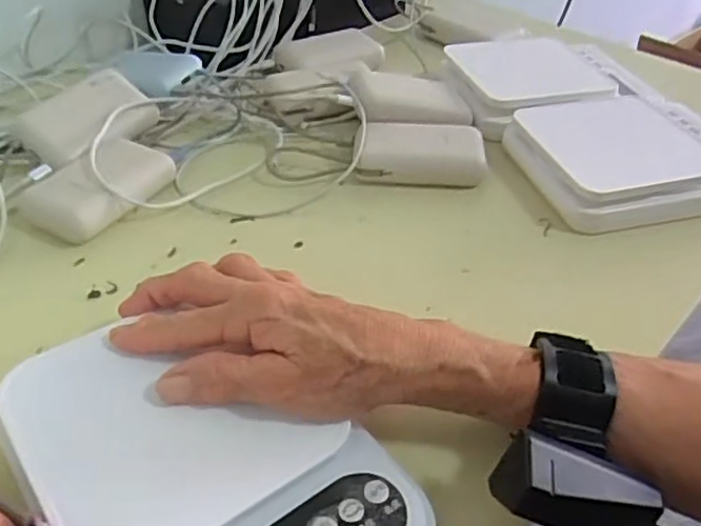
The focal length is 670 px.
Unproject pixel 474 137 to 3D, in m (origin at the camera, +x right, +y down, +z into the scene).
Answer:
(0.099, -0.101, 0.539)

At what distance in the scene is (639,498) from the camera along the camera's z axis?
0.959ft

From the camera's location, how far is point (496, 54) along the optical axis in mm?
652

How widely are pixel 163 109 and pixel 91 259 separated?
0.173 meters

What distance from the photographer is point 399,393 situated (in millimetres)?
314

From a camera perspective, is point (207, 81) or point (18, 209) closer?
point (18, 209)

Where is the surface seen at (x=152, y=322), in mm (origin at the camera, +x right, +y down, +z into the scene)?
(-99, 29, 336)

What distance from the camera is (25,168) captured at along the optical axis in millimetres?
518

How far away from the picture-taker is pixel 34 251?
46.3 cm

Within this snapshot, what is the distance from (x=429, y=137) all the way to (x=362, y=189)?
0.239ft

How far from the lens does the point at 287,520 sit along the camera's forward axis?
29.5cm

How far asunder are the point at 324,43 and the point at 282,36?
0.142 ft

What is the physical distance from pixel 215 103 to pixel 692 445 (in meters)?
0.442

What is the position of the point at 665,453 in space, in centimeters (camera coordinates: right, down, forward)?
(14.5, 8.8, 31.2)

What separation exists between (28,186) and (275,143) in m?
0.191

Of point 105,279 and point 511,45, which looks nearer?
point 105,279

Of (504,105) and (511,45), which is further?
(511,45)

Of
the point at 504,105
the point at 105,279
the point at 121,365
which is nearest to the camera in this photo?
the point at 121,365

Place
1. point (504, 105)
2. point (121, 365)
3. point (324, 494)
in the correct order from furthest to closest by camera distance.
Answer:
point (504, 105), point (121, 365), point (324, 494)

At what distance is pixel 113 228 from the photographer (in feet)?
1.561

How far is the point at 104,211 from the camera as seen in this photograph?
1.526 feet

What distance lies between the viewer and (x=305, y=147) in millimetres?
552

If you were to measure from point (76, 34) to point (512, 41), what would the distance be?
436mm
